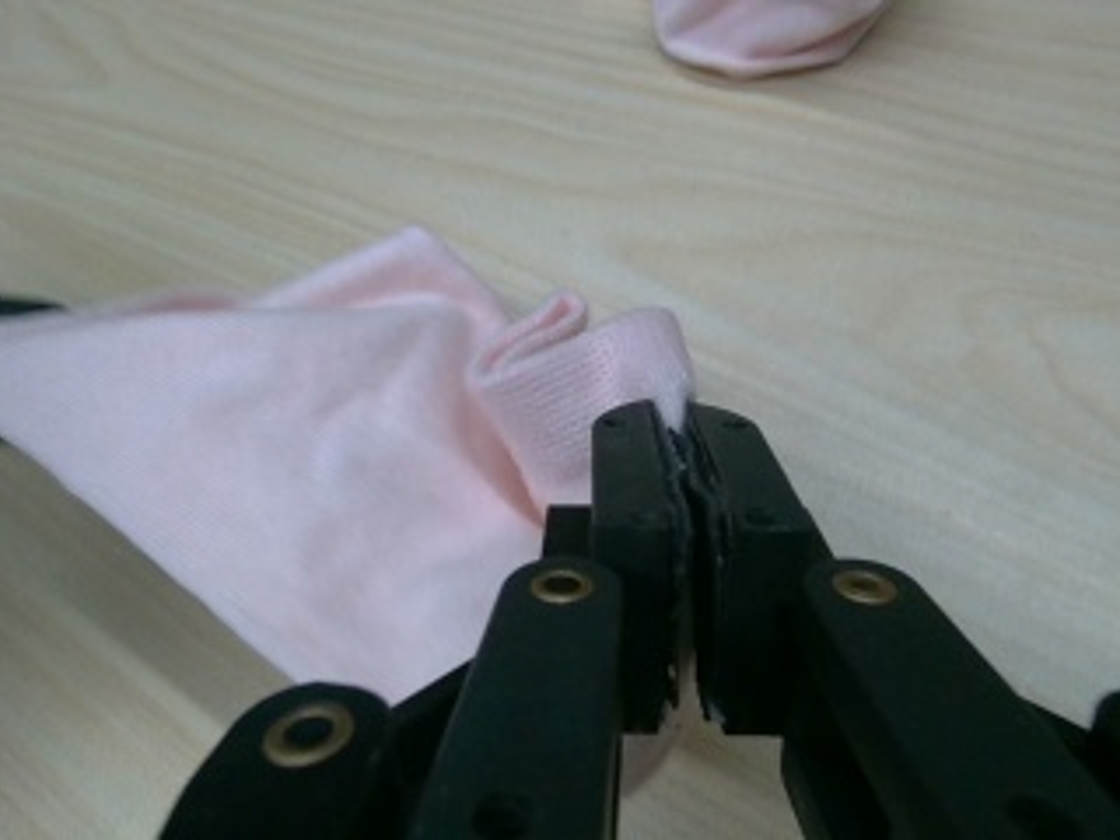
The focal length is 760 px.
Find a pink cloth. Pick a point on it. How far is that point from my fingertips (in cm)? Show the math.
Where the fingertips would meet: at (660, 463), depth ≈ 11.2 cm
Pink cloth: at (747, 40), depth ≈ 19.3 cm
Forward = object depth − fingertip depth = 19.3 − 11.2 = 8.1 cm
Right of the fingertips ≈ 2.8 cm
Down from the fingertips ≈ -10.3 cm
Straight-line distance = √(forward² + right² + down²) = √(8.1² + 2.8² + (-10.3)²) = 13.4 cm
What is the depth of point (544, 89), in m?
0.211
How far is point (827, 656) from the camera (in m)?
0.063
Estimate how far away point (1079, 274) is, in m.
0.156
